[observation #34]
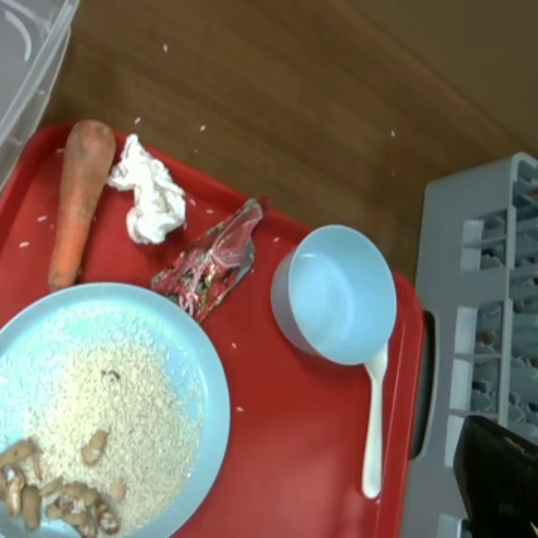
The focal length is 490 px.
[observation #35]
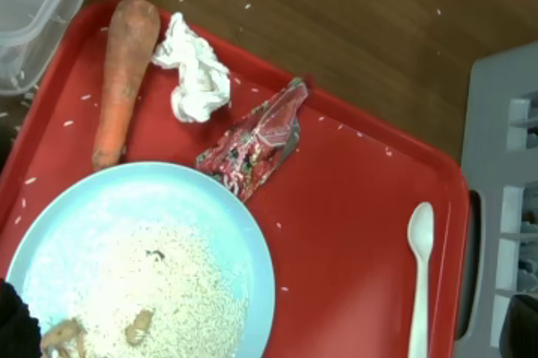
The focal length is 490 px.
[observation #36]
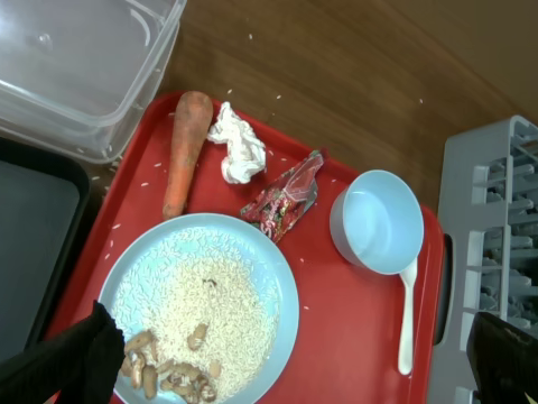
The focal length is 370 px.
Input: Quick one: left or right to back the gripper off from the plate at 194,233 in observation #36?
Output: right
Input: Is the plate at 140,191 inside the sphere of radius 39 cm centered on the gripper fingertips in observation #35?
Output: yes
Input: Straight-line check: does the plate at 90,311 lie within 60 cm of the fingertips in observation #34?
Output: yes
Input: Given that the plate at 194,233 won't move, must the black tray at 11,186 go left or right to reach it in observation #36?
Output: right
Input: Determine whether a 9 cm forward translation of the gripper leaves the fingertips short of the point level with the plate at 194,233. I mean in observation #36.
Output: yes
